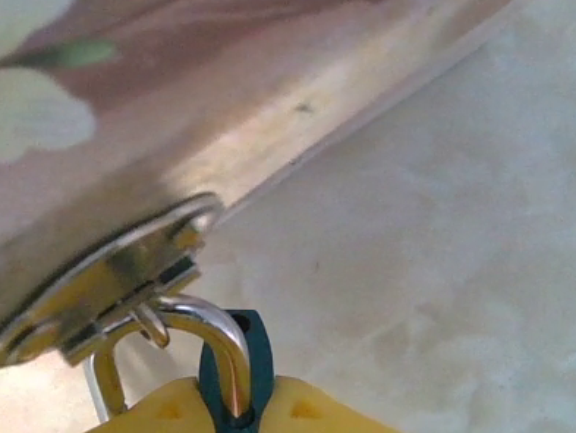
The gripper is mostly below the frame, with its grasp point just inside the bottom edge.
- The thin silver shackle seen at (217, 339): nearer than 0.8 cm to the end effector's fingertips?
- No.
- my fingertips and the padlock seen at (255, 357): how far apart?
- 0.6 in.
